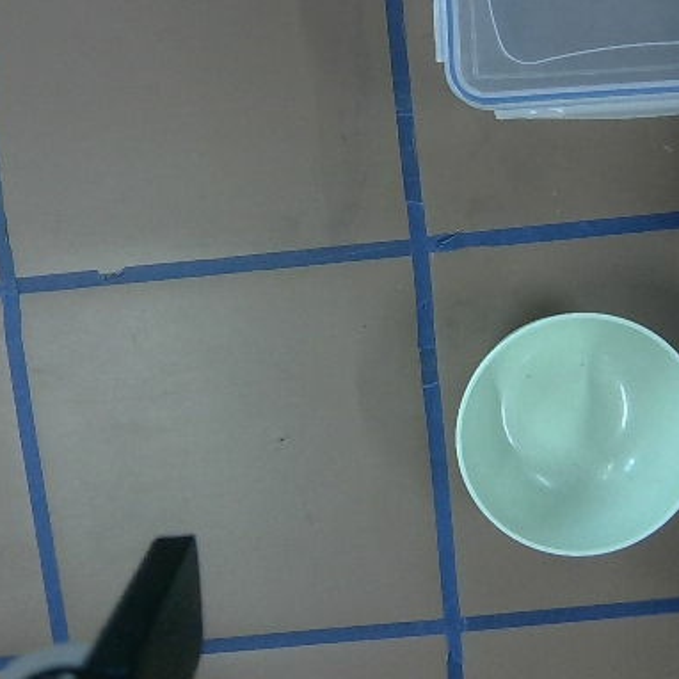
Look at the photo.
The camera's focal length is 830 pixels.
Robot, how far forward along the approach axis is the green bowl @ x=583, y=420 from your fingertips?
A. 0.699m
B. 3.144m
C. 0.330m
D. 1.482m
C. 0.330m
side-to-side offset of the green bowl from fingertips
A. 0.107m left
B. 0.107m right
B. 0.107m right
